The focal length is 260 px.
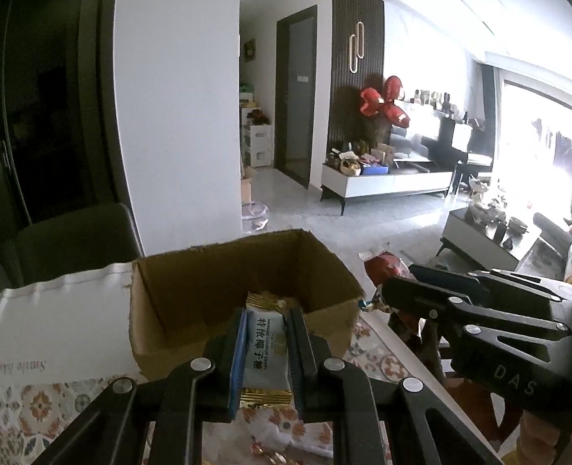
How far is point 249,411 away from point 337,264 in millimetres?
216

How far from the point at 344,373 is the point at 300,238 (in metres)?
0.292

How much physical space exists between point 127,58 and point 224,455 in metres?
1.350

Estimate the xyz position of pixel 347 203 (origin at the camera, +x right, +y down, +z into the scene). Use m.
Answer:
(0.636, -0.300, 2.613)

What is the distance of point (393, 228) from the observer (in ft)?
7.544

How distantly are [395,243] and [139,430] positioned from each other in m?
2.237

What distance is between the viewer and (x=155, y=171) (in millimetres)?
1139

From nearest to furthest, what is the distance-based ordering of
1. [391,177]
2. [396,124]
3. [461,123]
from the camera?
1. [396,124]
2. [391,177]
3. [461,123]

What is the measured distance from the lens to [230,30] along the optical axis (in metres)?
0.955

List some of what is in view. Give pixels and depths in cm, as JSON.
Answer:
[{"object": "open cardboard box", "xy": [194, 300], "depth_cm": 33.9}, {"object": "pale candy packet", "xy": [263, 351], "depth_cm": 11.0}]

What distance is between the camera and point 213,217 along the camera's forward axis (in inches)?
56.09

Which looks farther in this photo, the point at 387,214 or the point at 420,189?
the point at 420,189

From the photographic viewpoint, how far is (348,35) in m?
1.875

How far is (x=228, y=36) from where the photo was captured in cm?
96.8

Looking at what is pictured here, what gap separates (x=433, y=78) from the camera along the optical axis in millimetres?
2526

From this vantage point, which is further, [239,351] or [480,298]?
[480,298]

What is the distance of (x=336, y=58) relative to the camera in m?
1.979

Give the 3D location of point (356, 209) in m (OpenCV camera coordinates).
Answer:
(0.707, -0.231, 2.545)
